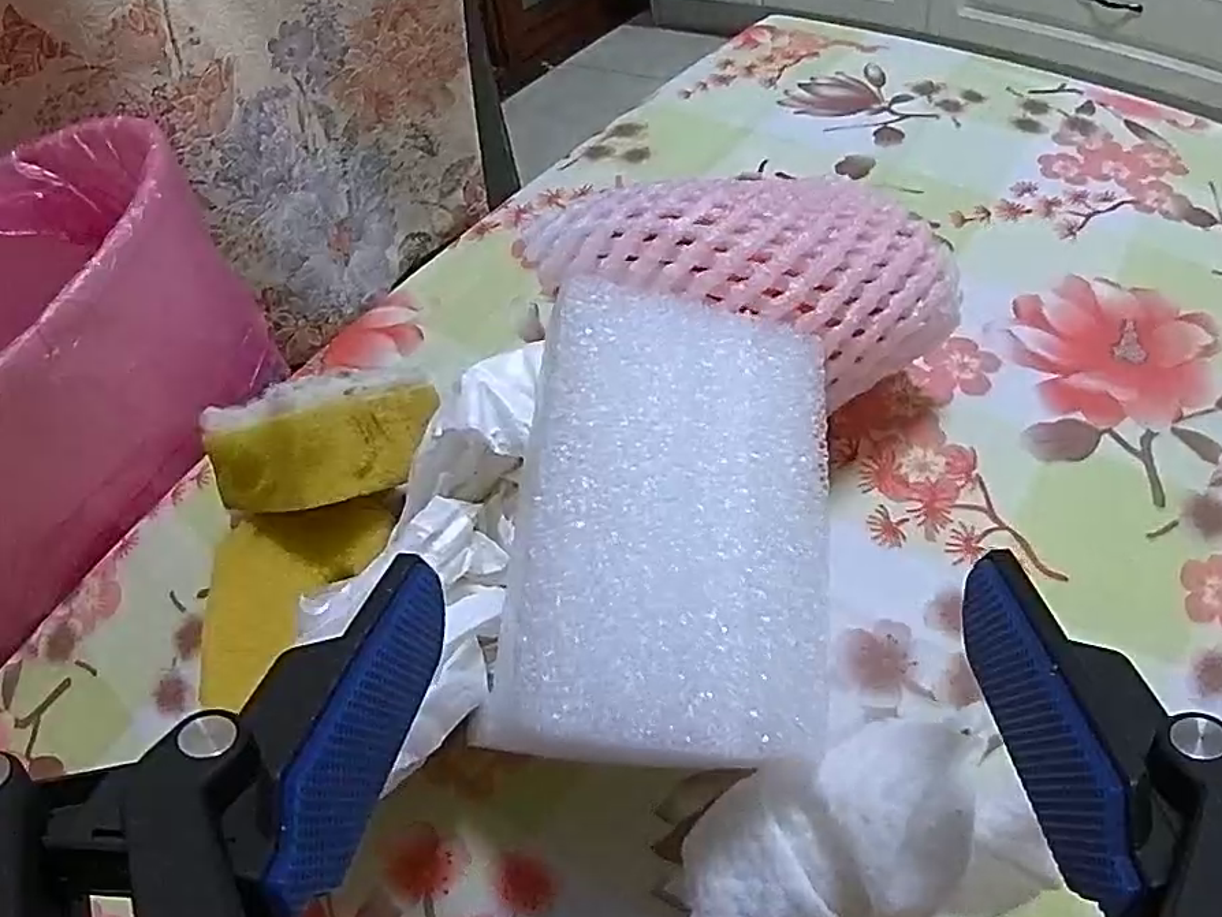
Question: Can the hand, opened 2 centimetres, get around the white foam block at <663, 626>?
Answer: No

